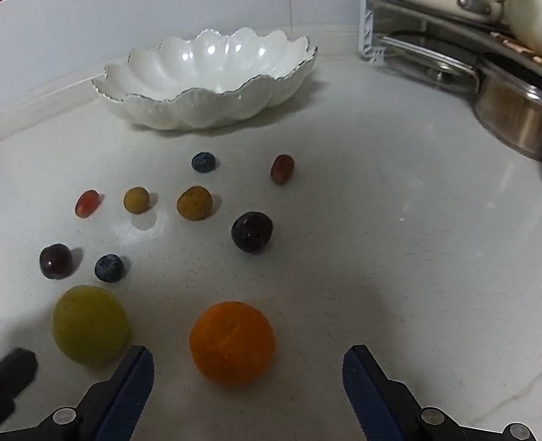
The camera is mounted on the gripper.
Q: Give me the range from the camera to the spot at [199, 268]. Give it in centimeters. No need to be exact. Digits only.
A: 22
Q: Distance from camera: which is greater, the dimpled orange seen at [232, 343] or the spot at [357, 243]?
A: spot at [357, 243]
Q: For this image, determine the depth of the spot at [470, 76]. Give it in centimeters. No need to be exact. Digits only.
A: 38
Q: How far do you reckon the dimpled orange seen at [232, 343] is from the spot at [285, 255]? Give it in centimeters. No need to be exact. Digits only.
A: 9
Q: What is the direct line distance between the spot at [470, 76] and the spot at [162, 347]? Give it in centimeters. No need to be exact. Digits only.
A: 50
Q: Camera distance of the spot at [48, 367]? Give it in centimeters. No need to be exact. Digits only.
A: 17
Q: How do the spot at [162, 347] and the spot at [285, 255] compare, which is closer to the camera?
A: spot at [162, 347]
